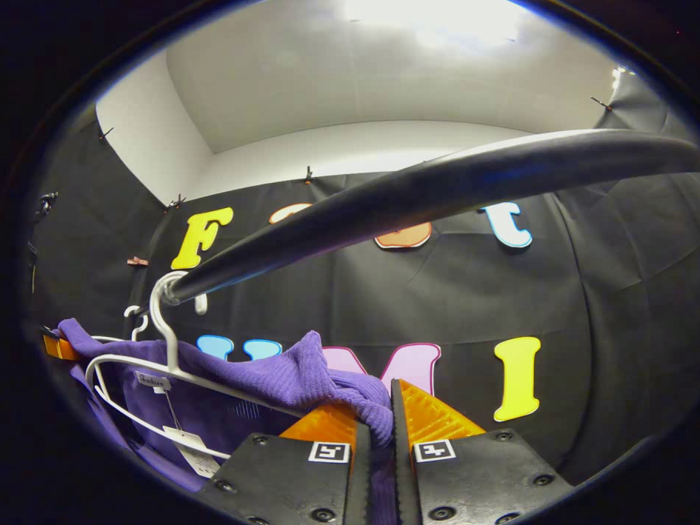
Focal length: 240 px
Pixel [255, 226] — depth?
0.839m
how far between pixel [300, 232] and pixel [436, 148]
1.930m
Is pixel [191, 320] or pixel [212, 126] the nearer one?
Pixel [191, 320]
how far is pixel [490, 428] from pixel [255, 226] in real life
1.046m
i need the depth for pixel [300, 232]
0.075m
